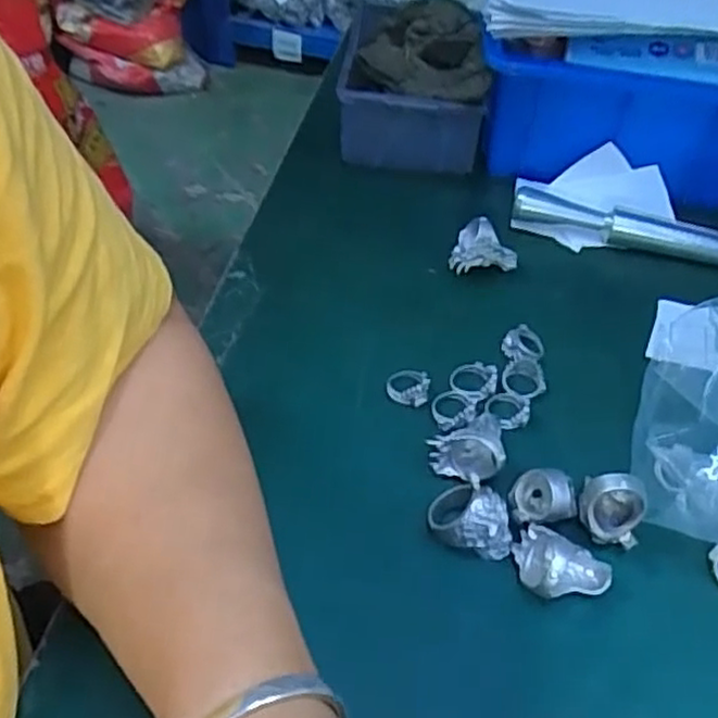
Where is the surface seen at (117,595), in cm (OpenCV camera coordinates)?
(-7.5, 7.4, 23.8)

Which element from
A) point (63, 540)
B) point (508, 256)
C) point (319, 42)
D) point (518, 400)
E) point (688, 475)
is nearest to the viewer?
point (63, 540)

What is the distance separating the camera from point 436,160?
20.24 inches

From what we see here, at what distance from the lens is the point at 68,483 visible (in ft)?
0.820

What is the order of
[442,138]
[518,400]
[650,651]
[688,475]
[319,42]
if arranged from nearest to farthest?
[650,651] < [688,475] < [518,400] < [442,138] < [319,42]

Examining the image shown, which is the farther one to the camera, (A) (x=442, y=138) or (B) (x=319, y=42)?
(B) (x=319, y=42)

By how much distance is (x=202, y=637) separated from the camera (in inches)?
8.45

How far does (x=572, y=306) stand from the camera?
1.429 feet

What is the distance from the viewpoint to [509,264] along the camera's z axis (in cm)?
43.5

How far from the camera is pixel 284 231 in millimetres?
475

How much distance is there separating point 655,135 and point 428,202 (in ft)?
0.480

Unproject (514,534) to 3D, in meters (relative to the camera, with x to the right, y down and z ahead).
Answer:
(0.066, 0.074, 0.314)

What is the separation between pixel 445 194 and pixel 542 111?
0.080 meters

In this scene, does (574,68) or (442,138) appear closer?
(574,68)

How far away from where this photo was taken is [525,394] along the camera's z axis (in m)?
0.376

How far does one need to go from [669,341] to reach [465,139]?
18.9cm

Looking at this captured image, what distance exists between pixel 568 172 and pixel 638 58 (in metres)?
0.075

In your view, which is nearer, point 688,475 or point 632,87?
point 688,475

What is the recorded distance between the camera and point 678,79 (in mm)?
442

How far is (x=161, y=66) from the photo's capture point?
2288mm

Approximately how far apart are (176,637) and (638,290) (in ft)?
1.102

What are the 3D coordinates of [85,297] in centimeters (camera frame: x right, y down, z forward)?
(-8.2, -1.8, 23.6)

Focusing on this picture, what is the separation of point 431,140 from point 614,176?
0.120 meters
